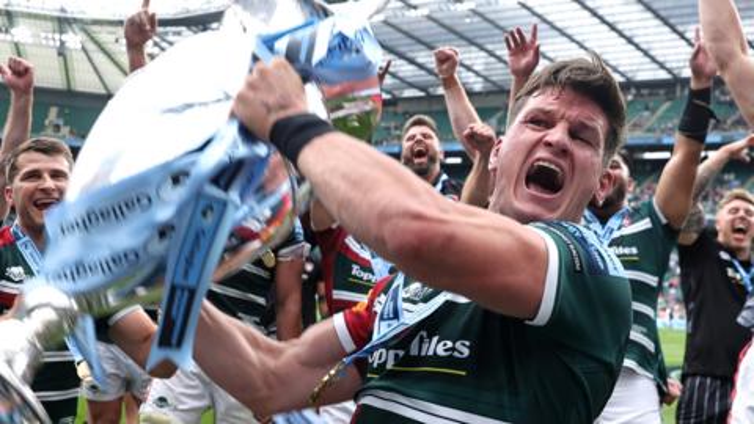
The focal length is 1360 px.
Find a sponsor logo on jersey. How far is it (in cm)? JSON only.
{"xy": [421, 350], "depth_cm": 226.9}
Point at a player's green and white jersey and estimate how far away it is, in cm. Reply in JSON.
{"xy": [646, 281], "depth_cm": 433.6}
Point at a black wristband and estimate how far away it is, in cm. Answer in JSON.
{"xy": [297, 134], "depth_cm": 190.5}
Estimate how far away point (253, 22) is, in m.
2.00
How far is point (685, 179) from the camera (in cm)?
410.4
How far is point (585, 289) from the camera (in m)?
2.18
